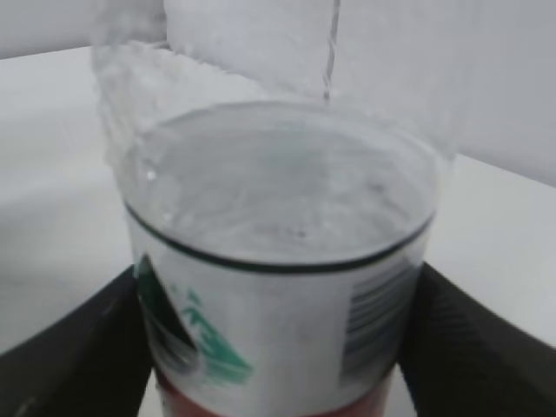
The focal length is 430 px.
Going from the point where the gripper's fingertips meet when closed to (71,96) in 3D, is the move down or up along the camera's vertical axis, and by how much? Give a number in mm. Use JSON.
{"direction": "up", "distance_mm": 138}

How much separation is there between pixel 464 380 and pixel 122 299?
0.229 feet

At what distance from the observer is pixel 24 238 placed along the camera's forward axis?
0.27m

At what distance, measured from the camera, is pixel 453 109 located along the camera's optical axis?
0.39 meters

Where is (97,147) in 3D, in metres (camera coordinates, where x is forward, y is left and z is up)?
(0.386, 0.164, 0.041)

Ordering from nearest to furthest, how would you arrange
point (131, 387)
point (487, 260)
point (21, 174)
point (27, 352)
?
point (27, 352), point (131, 387), point (487, 260), point (21, 174)

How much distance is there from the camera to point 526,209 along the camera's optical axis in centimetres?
30.1

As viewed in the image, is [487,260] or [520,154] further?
[520,154]

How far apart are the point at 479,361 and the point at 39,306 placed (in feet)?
0.72

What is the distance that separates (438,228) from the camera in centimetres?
28.1

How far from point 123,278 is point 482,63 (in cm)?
35.3

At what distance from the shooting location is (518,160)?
366mm

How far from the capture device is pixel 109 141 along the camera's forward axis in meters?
0.40

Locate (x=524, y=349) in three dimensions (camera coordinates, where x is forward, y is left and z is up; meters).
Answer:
(0.073, -0.042, -0.027)

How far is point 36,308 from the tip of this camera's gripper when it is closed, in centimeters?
16.1

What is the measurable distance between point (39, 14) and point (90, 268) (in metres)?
0.55

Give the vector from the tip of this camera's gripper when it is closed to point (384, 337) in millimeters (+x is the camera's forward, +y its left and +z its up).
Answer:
(-27, -24, -6)

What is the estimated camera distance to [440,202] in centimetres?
30.8

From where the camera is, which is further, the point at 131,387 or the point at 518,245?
the point at 518,245

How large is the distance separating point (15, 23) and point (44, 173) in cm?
41.1

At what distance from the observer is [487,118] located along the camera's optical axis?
371 millimetres

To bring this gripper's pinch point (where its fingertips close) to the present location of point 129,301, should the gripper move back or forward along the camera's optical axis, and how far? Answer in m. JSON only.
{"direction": "back", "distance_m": 0.027}

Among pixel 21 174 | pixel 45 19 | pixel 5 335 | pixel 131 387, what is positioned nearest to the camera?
pixel 131 387

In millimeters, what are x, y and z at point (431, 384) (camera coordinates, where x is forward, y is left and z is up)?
(94, -33, -42)

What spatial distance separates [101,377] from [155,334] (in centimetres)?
1.4

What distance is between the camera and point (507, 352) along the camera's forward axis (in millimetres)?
73

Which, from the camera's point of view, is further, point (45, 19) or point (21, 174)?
point (45, 19)
